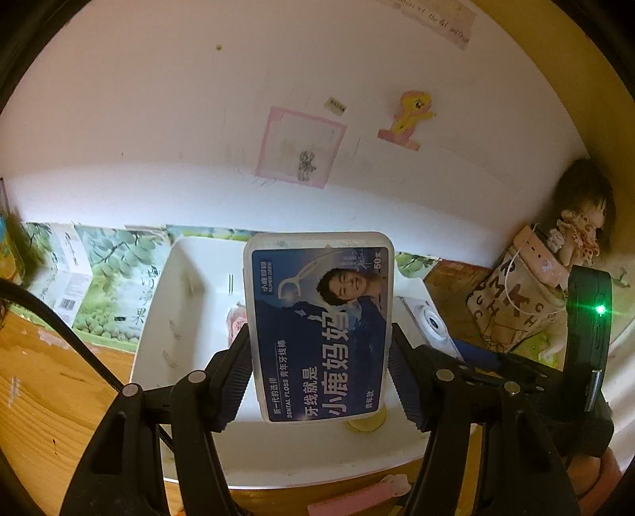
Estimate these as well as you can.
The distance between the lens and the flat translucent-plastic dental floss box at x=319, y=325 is 9 cm.
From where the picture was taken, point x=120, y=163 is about 17 cm away.
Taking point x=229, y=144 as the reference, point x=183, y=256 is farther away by 6 cm.
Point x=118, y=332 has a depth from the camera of 22 cm.
